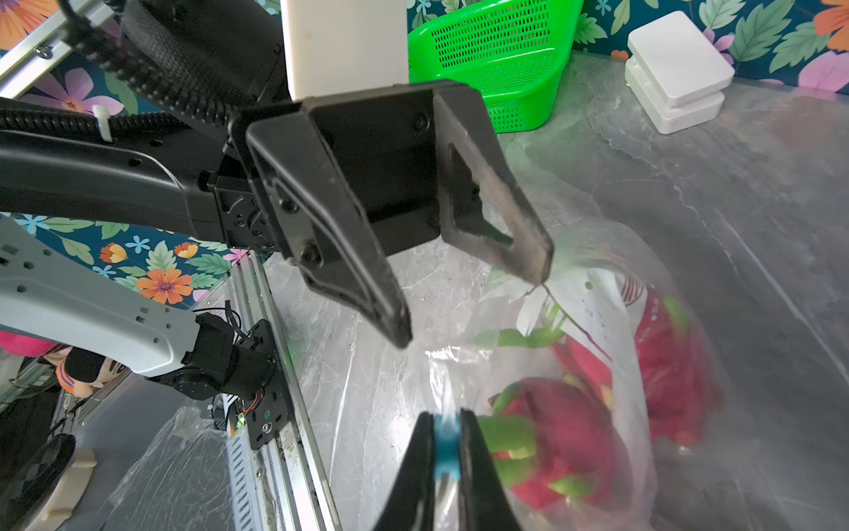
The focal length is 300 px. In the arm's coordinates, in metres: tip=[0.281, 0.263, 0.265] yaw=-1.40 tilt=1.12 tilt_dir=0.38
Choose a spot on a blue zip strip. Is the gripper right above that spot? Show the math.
Blue zip strip: at (445, 459)
Going straight down, the gripper lands at: (543, 465)
Gap right in the image ≈ 0.010 m (measured parallel to the ground, though from here the point appears left of the landing spot)
Gap up in the image ≈ -0.009 m (measured parallel to the ground, though from here the point appears above the landing spot)
Image right, in the arm's axes = (cos(yaw), sin(yaw)) = (cos(-1.40), sin(-1.40)) = (0.170, -0.985)
Image up, in the arm's axes = (-sin(yaw), cos(yaw)) = (0.985, 0.170)
Move = gap right × image right + gap up × image up = 0.010 × (0.170, -0.985) + (-0.009) × (0.985, 0.170) = (-0.007, -0.011) m
New position = tip + move = (0.281, 0.263) + (-0.007, -0.011) = (0.274, 0.252) m
Distance to move = √((-0.007)² + (-0.011)²) = 0.013 m
Lined up (within 0.02 m)? 0.013 < 0.02, so yes
